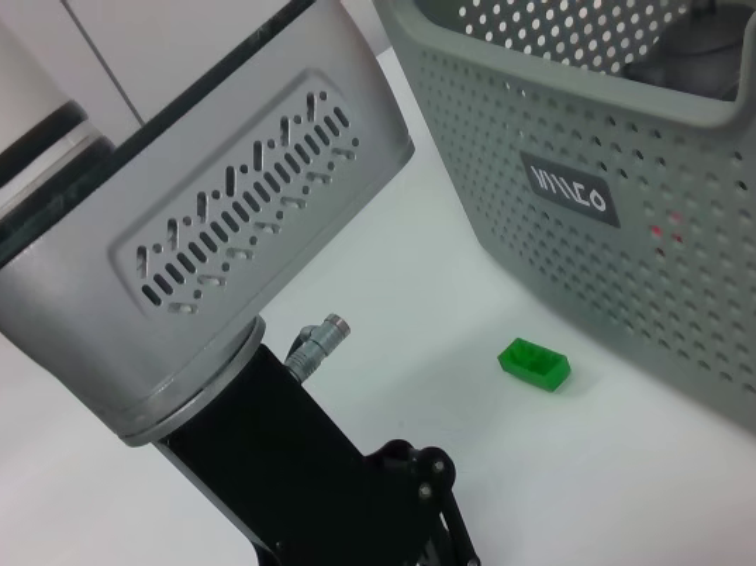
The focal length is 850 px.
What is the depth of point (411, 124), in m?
0.646
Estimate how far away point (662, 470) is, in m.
0.336
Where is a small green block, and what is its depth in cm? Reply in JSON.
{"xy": [524, 359], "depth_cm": 40.1}
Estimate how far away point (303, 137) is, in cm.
19.8
